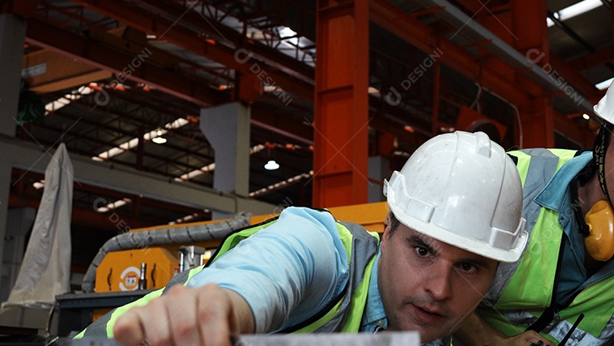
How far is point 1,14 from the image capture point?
39.2 feet

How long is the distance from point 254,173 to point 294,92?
30.8ft

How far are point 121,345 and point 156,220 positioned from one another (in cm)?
2767

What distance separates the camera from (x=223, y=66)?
16.8m

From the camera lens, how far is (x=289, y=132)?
60.6 feet

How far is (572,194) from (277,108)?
1716cm

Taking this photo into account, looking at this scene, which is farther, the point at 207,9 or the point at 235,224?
the point at 207,9

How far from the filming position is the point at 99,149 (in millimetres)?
22329

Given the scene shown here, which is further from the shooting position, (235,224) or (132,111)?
(132,111)

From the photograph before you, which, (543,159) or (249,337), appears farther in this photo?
(543,159)

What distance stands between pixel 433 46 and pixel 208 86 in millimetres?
6640

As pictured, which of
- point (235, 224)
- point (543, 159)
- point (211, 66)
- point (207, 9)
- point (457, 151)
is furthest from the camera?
point (211, 66)

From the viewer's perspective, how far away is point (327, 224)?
1.96 meters

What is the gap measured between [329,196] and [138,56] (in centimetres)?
674

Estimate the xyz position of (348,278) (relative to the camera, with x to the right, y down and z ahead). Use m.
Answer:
(0.11, 0.27, 1.96)

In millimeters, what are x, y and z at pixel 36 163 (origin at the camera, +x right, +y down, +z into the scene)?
(-3972, -146, 11579)

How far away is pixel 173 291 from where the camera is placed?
121 cm

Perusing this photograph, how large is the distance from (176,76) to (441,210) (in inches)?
547

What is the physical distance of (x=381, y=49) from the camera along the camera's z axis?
54.1 feet

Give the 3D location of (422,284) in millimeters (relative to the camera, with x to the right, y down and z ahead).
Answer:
(284, 274, 1900)

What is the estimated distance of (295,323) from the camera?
1908 mm

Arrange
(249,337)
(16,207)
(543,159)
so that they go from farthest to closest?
(16,207)
(543,159)
(249,337)

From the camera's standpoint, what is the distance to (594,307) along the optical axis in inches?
107
